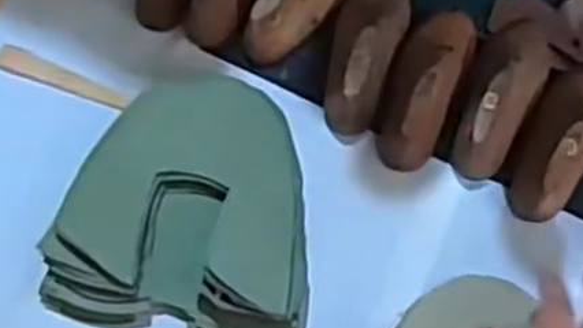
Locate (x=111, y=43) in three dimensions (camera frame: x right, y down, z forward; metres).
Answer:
(-0.138, -0.093, 0.745)

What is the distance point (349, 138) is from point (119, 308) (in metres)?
0.207

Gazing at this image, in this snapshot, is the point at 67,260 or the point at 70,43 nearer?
the point at 67,260

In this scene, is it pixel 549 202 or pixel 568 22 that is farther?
pixel 568 22

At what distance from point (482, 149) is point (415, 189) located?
0.191 ft

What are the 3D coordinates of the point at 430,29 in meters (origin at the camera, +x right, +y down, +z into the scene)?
(0.104, -0.100, 0.718)

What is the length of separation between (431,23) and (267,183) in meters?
0.184

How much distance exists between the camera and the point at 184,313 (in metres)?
0.632

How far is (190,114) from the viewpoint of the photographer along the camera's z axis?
678mm

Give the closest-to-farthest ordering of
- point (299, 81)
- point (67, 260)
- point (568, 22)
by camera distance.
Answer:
1. point (67, 260)
2. point (299, 81)
3. point (568, 22)

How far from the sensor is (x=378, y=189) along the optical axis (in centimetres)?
69.7

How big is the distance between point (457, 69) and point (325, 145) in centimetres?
11.0

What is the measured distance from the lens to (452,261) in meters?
0.672

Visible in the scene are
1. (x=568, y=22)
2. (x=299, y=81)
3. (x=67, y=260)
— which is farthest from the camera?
(x=568, y=22)

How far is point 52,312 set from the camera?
64.8cm

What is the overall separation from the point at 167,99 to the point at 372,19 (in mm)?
158

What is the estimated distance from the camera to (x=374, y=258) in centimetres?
67.5

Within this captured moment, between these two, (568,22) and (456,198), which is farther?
(568,22)

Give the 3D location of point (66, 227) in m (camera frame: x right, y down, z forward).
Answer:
(-0.149, 0.042, 0.636)

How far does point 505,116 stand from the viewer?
0.672 m

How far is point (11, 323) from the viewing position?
2.122 feet

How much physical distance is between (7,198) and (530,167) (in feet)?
1.212

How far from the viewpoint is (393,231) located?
0.685 m
